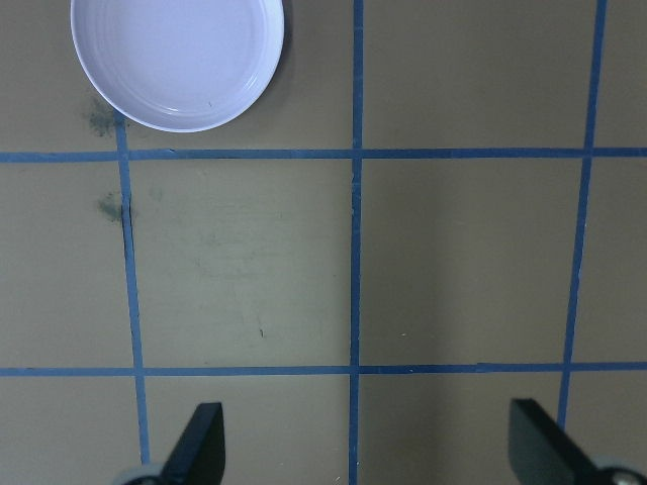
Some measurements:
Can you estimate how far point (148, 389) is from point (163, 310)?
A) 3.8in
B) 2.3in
A
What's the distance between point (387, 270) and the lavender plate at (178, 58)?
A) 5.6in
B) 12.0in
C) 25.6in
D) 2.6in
B
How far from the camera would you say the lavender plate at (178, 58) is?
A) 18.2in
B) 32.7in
A
